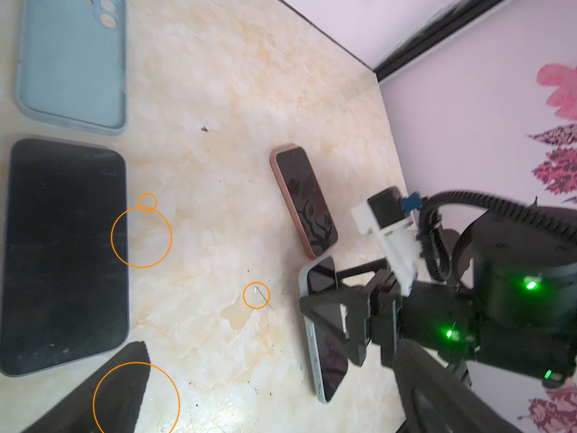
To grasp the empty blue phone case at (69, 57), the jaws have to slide left.
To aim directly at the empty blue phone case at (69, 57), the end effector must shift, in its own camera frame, up.
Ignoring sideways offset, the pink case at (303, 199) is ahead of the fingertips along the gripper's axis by 10.9 in.
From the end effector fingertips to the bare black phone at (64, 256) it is 6.8 in.
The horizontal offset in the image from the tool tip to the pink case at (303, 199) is 2.0 in right.
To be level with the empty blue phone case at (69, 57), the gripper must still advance 7.7 in.
